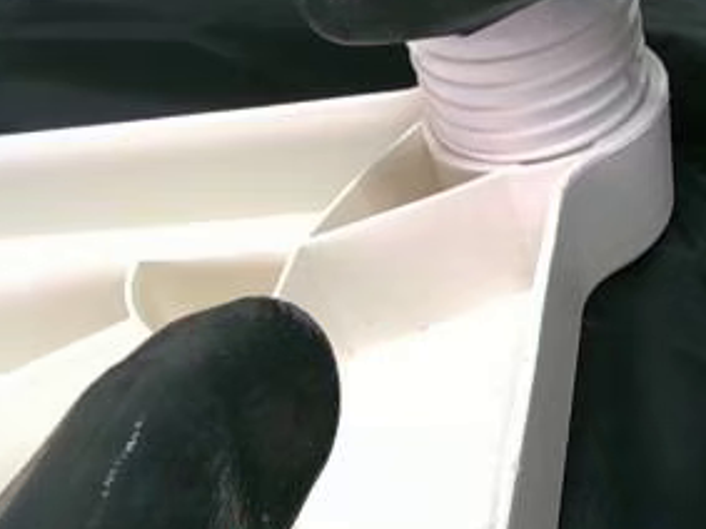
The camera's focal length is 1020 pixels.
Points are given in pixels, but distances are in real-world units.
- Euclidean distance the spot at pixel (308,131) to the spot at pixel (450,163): 4 centimetres.
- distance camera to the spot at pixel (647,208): 21 centimetres.
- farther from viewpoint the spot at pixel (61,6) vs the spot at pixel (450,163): The spot at pixel (61,6).
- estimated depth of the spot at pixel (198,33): 34 centimetres.
